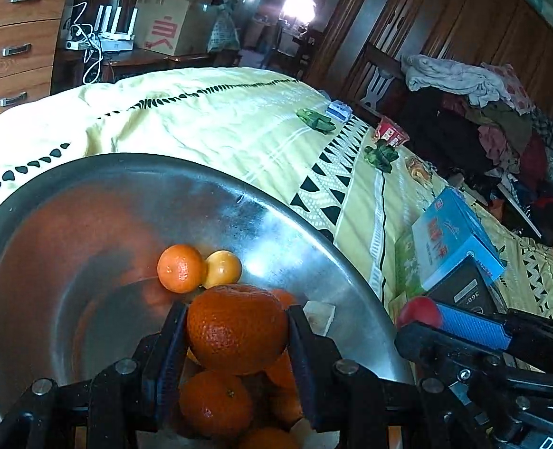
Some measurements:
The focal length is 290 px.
(1) Are the camera and the orange mandarin near <237, 329> separated by more than 5 cm? Answer in JSON.
Solution: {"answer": true}
(2) What's the as-the-crow-flies distance from the point at <77, 121> to the orange mandarin near <237, 329>, in centimetres? Answer in JSON.
Solution: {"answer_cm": 38.8}
(3) Which sits closer to the camera, the point at <185, 115> or the point at <441, 155>, in this frame? Answer in JSON.
Solution: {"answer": "point at <185, 115>"}
(4) From the camera's point of view, is the point at <401, 27> or the point at <138, 195> farther away? Answer in JSON.
Solution: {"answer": "point at <401, 27>"}
(5) What depth does the camera see the point at <315, 407> at, in centimetres? Answer in JSON.
Solution: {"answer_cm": 6.4}
(6) How far into the scene is the point at <368, 90>, counting from the camera, in centimetres? Answer in JSON.
Solution: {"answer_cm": 184.4}
